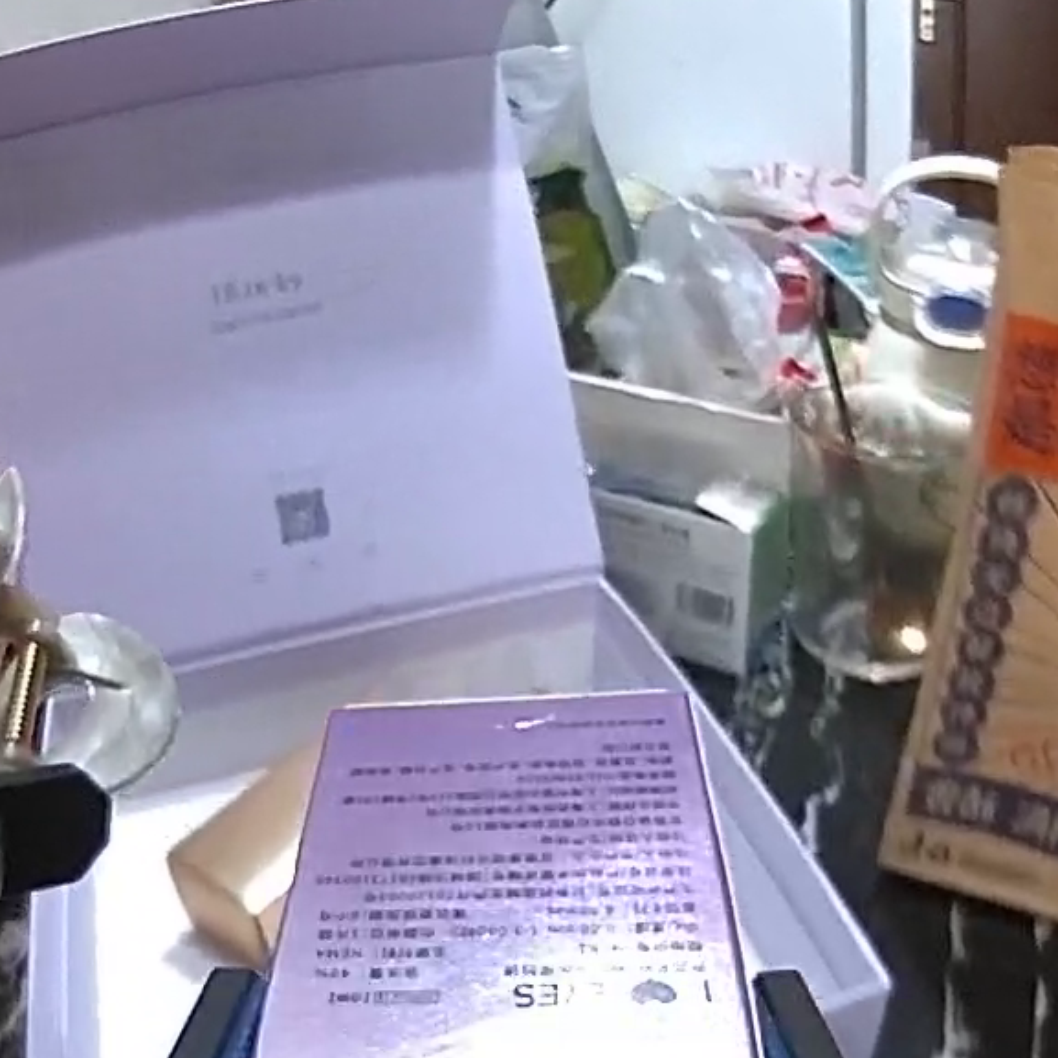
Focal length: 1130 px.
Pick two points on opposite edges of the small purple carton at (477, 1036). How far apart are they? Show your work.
Actual size ≈ 4.8 cm
Endpoints: (256, 1048), (752, 1022)
Size in the image = √((752 - 256)² + (1048 - 1022)²) = 497 px
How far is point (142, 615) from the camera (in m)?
0.402
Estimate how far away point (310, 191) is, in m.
0.398
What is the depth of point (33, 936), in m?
0.303
